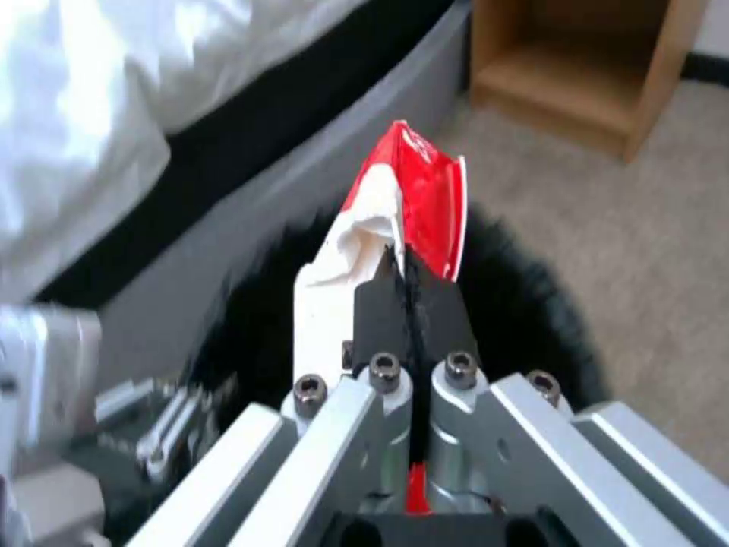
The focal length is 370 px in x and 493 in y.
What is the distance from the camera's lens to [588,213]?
0.750m

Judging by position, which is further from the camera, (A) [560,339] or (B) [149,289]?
(B) [149,289]

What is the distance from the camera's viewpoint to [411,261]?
0.135 metres

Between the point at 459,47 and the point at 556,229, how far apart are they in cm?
43.1

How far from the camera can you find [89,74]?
40.8cm

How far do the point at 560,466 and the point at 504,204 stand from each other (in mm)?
798

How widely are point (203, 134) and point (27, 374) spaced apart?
481 mm

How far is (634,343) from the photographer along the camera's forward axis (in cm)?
59.4

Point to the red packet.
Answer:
(421,191)

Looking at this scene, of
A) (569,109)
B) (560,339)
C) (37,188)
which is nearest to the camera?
(560,339)

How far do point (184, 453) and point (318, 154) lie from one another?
1.839ft

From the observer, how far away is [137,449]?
18.2cm

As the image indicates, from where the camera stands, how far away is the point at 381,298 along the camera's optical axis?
0.121 meters

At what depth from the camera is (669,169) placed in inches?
30.52

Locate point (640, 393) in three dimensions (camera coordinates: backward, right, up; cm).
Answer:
(-55.2, 41.5, -13.5)

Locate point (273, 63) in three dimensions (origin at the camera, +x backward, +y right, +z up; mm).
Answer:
(-603, -150, 260)

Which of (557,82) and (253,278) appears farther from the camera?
(557,82)

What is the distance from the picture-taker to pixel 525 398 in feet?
0.258
